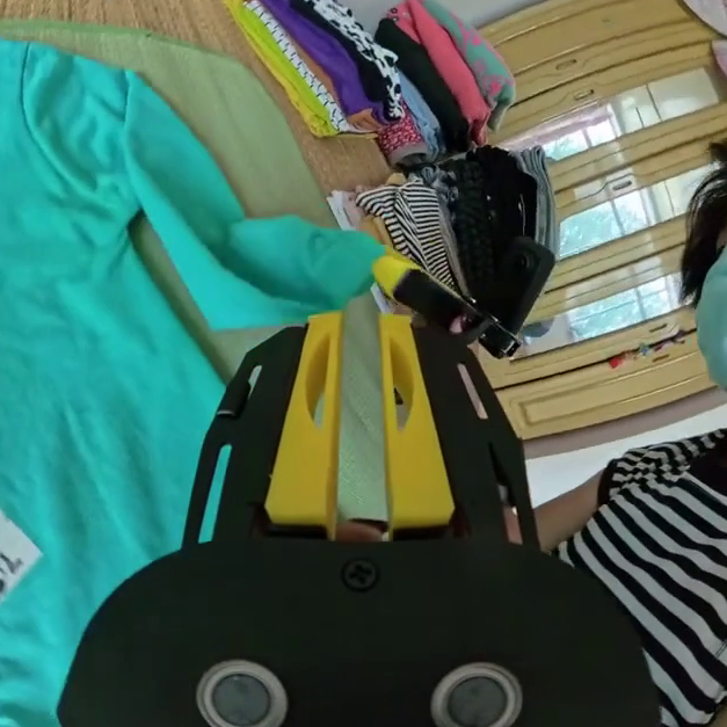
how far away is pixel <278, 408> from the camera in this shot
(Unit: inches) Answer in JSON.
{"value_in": 3.4}
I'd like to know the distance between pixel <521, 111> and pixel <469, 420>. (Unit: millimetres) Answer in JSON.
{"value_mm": 1406}
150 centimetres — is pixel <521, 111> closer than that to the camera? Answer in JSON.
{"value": true}
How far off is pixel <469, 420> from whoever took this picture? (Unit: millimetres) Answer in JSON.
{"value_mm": 84}
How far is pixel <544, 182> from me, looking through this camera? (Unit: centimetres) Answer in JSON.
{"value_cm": 65.2}
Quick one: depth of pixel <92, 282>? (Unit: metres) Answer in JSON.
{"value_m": 0.175}
